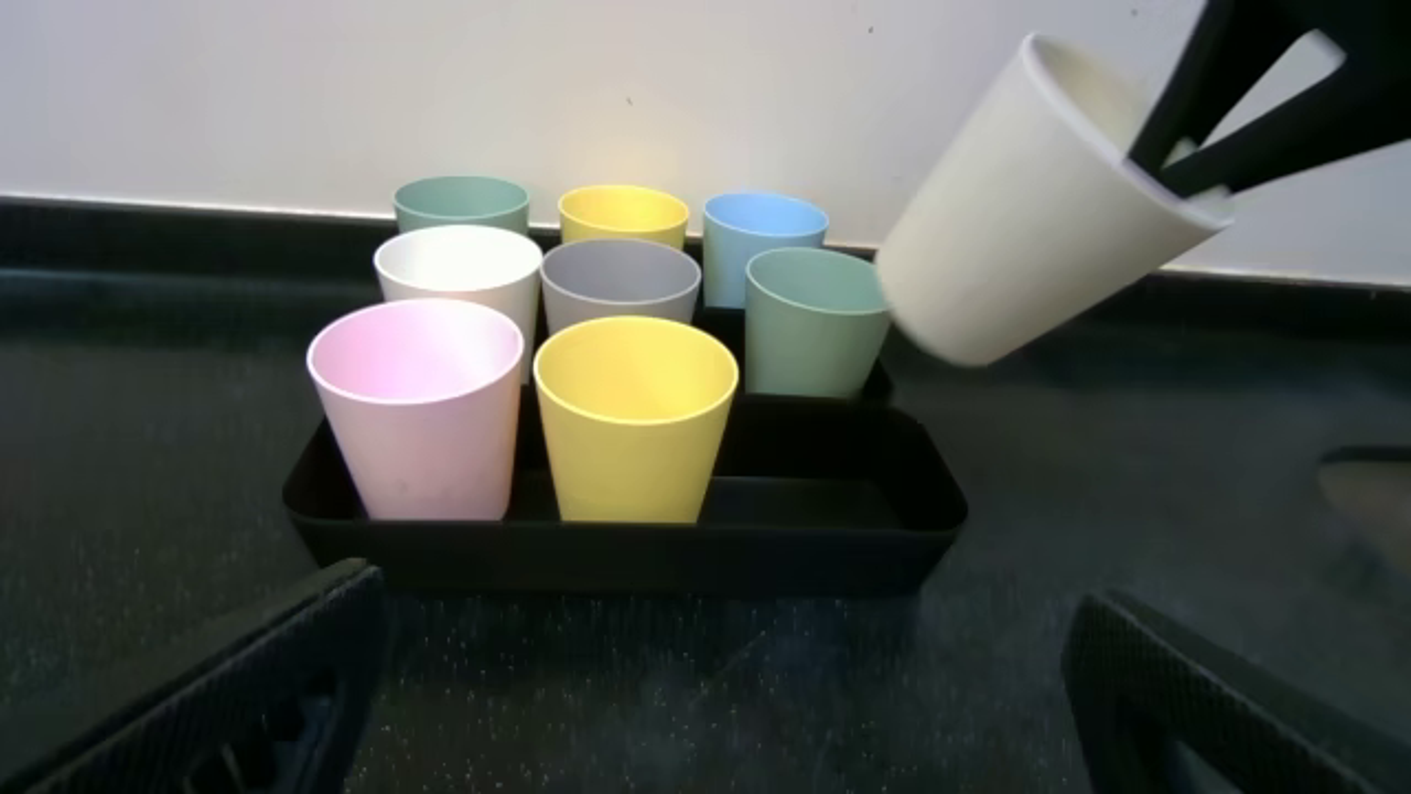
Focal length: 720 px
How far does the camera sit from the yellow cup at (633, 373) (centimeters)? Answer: 29.5cm
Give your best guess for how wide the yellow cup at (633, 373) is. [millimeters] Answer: 62mm
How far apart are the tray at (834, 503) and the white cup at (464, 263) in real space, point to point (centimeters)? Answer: 21.5cm
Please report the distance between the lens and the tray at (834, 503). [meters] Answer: 0.341m
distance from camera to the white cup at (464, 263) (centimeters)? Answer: 35.2cm
